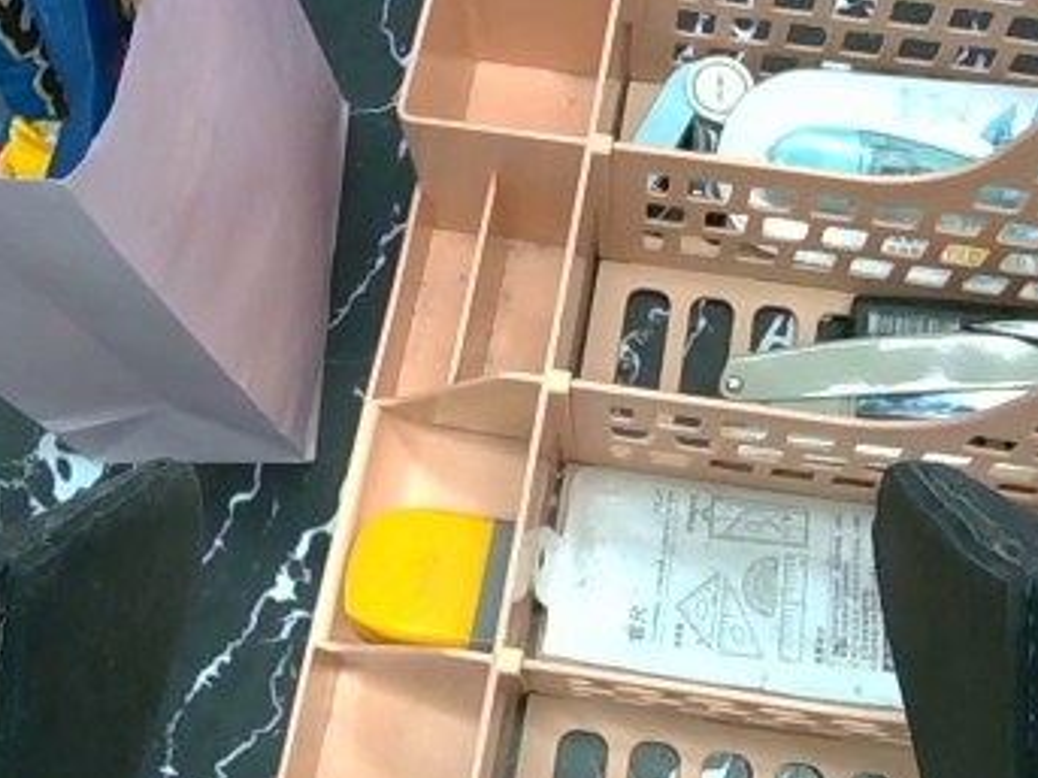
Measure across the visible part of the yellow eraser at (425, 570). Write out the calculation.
Real size ≈ 4.0 cm
Endpoints: (416, 643), (434, 511)
Apparent size = sqrt((434 - 416)^2 + (643 - 511)^2) = 133 px
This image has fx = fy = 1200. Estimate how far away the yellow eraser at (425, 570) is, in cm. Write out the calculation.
Depth = focal length * real size / apparent size = 1200 * 4.0 / 133 = 36.1 cm
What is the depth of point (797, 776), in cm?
38.7
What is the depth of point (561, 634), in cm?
38.6
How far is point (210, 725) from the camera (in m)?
0.394
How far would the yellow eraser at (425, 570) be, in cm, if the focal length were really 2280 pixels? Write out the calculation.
Depth = focal length * real size / apparent size = 2280 * 4.0 / 133 = 68.6 cm
